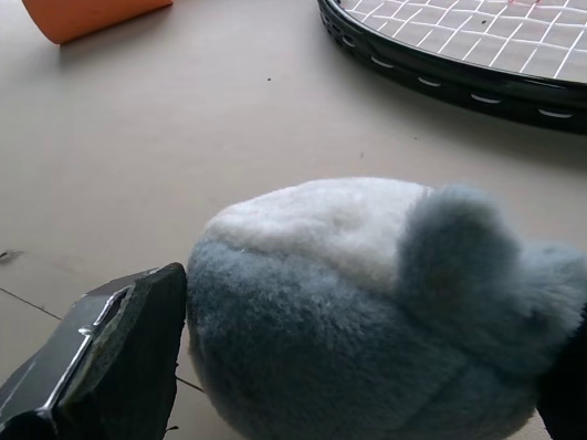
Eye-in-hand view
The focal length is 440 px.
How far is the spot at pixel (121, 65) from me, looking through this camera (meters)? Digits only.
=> 0.275
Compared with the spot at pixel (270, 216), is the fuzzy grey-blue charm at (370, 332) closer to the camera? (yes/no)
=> yes
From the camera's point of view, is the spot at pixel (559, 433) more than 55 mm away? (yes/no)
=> yes
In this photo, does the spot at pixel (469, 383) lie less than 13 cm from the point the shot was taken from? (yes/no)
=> yes
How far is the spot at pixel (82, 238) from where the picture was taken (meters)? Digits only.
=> 0.183
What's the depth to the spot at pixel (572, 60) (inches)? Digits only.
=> 6.7
